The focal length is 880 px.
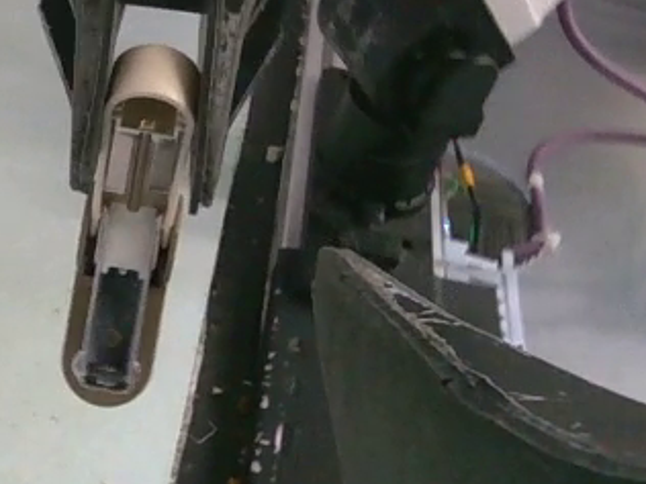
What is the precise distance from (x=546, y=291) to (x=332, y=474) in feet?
0.606

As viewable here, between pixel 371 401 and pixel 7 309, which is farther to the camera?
pixel 7 309

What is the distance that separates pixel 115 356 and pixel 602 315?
0.350 meters

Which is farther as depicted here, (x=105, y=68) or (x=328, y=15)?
(x=328, y=15)

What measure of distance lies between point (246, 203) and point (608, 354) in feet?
0.669

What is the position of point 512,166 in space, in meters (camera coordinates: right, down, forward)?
(0.115, -0.049, 0.595)

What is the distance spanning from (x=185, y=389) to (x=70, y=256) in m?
0.094

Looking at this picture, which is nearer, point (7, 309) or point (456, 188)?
point (7, 309)

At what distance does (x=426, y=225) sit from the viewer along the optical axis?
52.0cm

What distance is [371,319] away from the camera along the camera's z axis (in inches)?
4.72

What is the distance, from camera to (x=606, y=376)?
1.631 ft

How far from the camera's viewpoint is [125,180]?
0.713 ft

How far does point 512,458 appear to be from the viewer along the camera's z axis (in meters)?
0.081

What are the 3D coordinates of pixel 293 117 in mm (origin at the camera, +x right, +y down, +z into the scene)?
(-20, -80, 572)

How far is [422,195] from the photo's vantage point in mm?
517

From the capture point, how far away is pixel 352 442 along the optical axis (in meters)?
0.131

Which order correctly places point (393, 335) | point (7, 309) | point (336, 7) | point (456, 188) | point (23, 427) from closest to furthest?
point (393, 335), point (23, 427), point (7, 309), point (336, 7), point (456, 188)

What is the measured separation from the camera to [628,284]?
1.801ft

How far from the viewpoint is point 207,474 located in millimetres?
396

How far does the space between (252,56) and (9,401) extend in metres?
0.221

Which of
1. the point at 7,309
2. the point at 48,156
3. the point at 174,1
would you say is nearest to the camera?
the point at 174,1

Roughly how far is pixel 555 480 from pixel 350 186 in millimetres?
440

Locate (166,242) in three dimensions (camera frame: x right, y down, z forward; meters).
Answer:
(-0.042, 0.000, 0.234)
